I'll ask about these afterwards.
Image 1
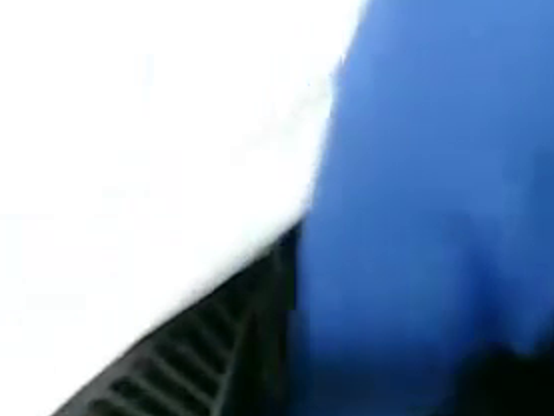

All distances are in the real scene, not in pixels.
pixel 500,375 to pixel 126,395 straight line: 1.6 inches.
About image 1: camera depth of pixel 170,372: 4.2 inches.
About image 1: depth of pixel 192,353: 4.3 inches.
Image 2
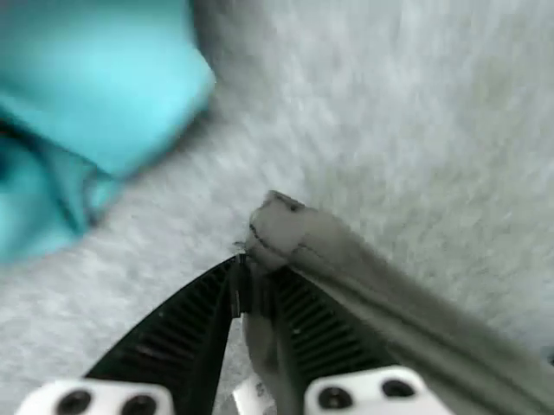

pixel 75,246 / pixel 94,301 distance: 1.0 inches.
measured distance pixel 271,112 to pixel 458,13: 2.9 inches.
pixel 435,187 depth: 6.4 inches.
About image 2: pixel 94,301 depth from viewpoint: 6.5 inches.
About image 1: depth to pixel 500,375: 4.1 inches.
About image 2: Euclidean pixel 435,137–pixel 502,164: 1.3 inches.
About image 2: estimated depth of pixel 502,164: 6.4 inches.
